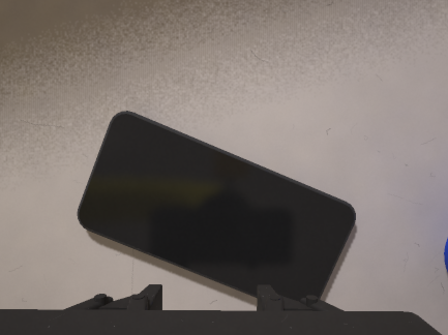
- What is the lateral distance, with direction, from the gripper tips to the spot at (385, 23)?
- For the spot at (385, 23): 4.0 inches right.
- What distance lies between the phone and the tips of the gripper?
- approx 2.2 inches
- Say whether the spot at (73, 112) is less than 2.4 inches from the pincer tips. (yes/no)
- No.
